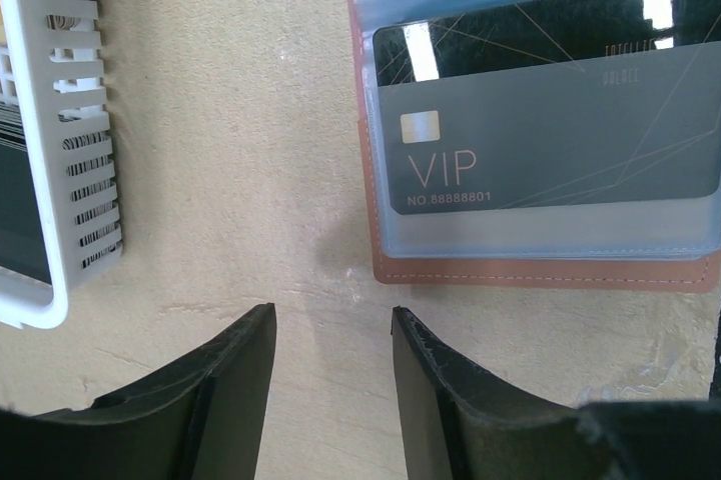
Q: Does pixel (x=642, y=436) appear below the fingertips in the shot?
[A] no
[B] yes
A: [B]
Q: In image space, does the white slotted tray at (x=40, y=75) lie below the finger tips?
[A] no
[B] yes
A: [A]
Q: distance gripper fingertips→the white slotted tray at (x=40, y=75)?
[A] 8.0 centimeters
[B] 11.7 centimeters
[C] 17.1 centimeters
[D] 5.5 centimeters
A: [B]
